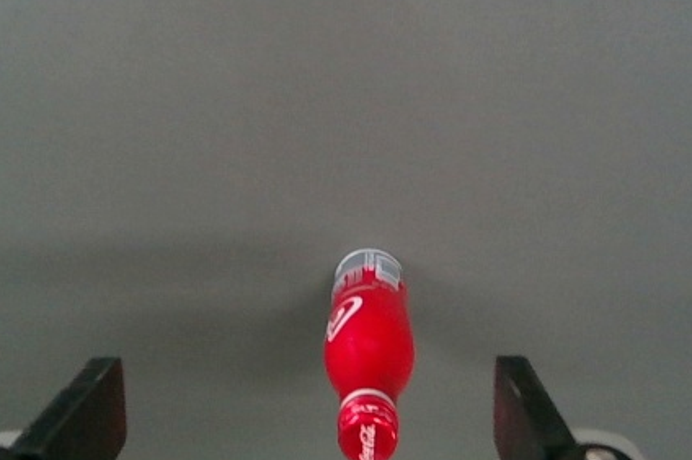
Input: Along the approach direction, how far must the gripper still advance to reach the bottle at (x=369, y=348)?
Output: 17.2 cm
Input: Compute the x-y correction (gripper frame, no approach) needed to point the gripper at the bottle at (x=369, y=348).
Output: right by 2.4 cm; down by 7.3 cm
